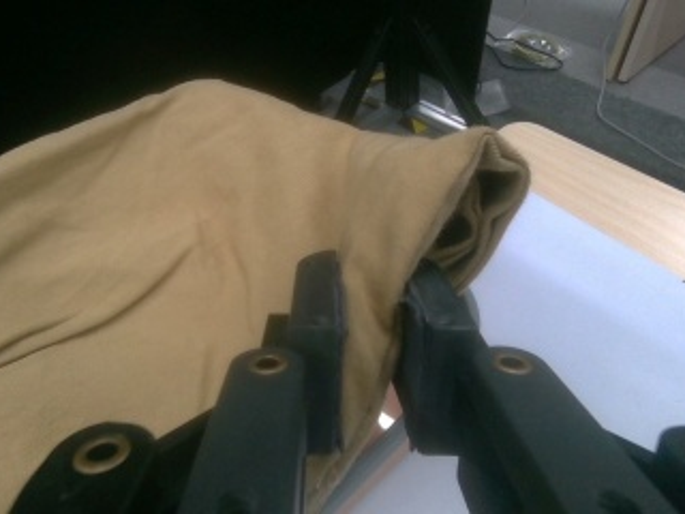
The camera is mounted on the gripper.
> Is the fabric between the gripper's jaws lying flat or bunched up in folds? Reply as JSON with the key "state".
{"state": "bunched up in folds"}
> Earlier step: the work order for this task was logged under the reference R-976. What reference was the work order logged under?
R-976
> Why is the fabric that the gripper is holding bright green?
The fabric isn't bright green; it's tan.
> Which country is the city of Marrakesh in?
Marrakesh is in Morocco.
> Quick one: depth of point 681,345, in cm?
In this image, the depth of point 681,345 is roughly 28.3 centimetres.
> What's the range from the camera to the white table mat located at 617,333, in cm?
Relative to the camera, the white table mat located at 617,333 sits at a depth of 29.1 centimetres.
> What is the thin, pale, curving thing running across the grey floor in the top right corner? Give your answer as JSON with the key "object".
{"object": "cable"}
